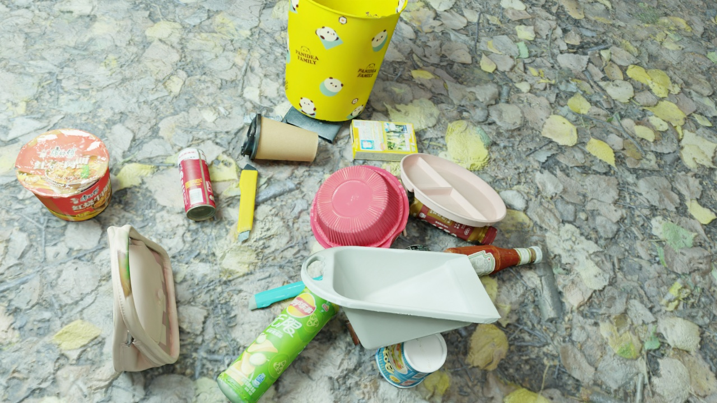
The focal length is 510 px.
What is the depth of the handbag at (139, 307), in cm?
73.7
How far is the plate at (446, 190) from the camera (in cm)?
101.9
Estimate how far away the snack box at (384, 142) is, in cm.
110.6
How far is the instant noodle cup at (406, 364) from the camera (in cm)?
82.6
